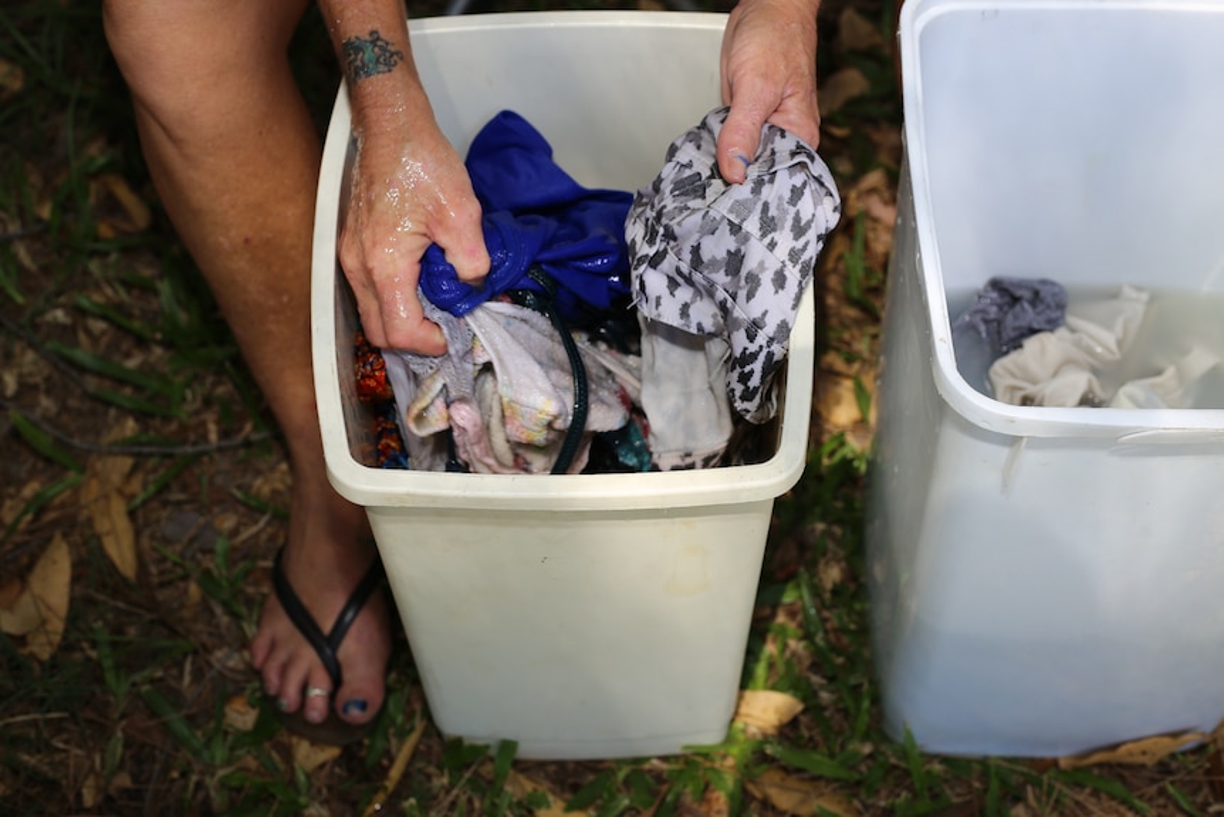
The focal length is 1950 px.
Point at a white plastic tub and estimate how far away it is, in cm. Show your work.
Position in the image: (563, 546)
Edges: (540, 17), (580, 756)
Size in the image = sqrt((580 - 540)^2 + (756 - 17)^2) = 740 px
Actual size: about 44.5 cm
Distance from the camera = focal length * actual size / size in the image = 1950 * 44.5 / 740 = 117.3 cm
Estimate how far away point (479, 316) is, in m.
1.12
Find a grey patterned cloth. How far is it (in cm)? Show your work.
Position in the image: (733, 250)
Edges: (727, 108), (736, 409)
Size in the image = sqrt((736 - 727)^2 + (409 - 108)^2) = 301 px
Actual size: about 16.7 cm
Distance from the camera = focal length * actual size / size in the image = 1950 * 16.7 / 301 = 108.2 cm
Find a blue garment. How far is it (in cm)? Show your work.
Position in the image: (534, 228)
Edges: (466, 162), (619, 299)
Size in the image = sqrt((619 - 466)^2 + (299 - 162)^2) = 205 px
Actual size: about 12.4 cm
Distance from the camera = focal length * actual size / size in the image = 1950 * 12.4 / 205 = 118.0 cm
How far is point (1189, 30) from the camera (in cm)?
121.6
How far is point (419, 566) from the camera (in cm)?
112.0
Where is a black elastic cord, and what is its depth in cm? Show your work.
Position in the image: (574, 368)
Edges: (543, 270), (568, 469)
Size in the image = sqrt((568 - 543)^2 + (469 - 270)^2) = 201 px
Actual size: about 11.6 cm
Distance from the camera = focal length * actual size / size in the image = 1950 * 11.6 / 201 = 112.5 cm
